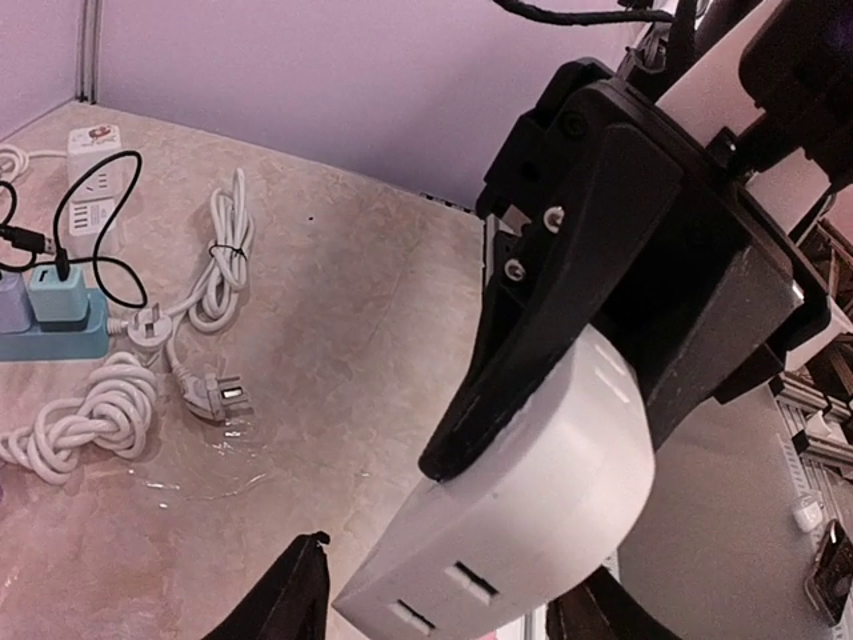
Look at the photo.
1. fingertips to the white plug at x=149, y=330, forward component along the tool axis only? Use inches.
8 inches
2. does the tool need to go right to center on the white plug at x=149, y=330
nope
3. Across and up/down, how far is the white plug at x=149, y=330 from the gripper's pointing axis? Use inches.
8 inches to the left, 2 inches down
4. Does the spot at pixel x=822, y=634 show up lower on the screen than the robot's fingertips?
yep
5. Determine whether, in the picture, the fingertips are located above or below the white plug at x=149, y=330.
below
